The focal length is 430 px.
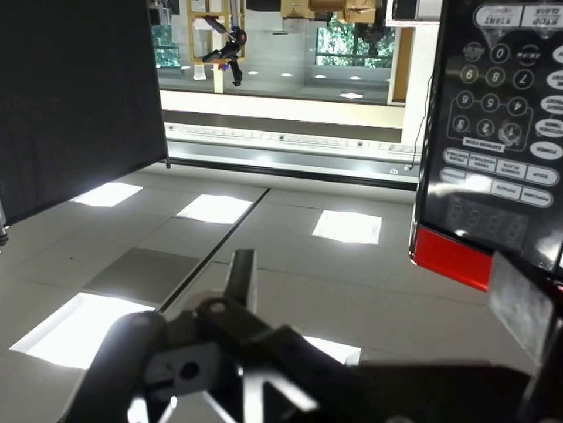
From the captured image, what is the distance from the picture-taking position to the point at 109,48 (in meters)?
1.49

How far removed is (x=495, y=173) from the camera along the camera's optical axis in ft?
0.86

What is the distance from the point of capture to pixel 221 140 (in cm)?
466.9

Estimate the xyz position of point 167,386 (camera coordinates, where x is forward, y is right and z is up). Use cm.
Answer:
(11.1, -2.9, -4.5)

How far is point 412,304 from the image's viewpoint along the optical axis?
252.9cm

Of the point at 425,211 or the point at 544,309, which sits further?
the point at 425,211

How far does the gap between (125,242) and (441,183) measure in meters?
3.03

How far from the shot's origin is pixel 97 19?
141.8 centimetres

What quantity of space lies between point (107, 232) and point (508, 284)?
3.33m

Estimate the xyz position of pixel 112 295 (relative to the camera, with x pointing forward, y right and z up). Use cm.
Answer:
(251.1, -97.1, -48.3)

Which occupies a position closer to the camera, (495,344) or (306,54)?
(495,344)

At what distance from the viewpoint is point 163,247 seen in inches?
118.60

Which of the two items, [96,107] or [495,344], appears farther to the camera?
[495,344]

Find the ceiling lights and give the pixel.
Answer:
[348,227]

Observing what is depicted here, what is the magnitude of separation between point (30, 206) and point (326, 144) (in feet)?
11.13

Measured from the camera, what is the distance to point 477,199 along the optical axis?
0.28m

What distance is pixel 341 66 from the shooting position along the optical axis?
466.0 cm

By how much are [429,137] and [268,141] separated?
14.120 ft
